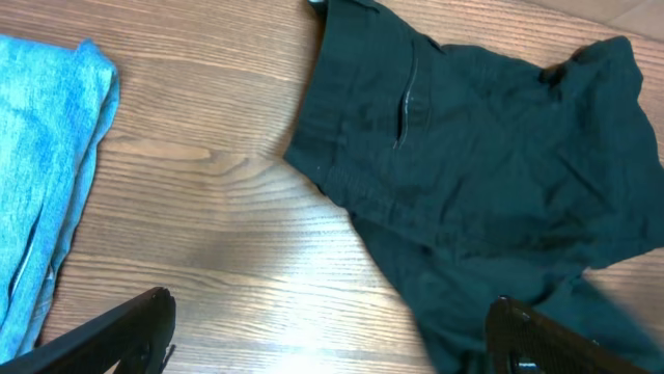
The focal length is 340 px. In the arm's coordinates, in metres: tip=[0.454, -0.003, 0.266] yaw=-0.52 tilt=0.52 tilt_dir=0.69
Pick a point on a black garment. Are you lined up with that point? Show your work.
Black garment: at (480, 154)
Where the gripper would land: (282, 225)
Gap right in the picture ≈ 0.233 m
Gap up in the picture ≈ 0.083 m
Picture right, in the arm's axes = (cos(yaw), sin(yaw)) = (cos(-0.52), sin(-0.52)) = (0.868, -0.497)
Picture up, in the arm's axes = (-sin(yaw), cos(yaw)) = (0.497, 0.868)
Move = gap right × picture right + gap up × picture up = 0.233 × (0.868, -0.497) + 0.083 × (0.497, 0.868) = (0.243, -0.044) m
New position = tip + move = (0.454, -0.003) + (0.243, -0.044) = (0.697, -0.047) m
Distance to move = √(0.243² + (-0.044)²) = 0.247 m
Lined up (within 0.02 m)? 0.247 ≥ 0.02, so no
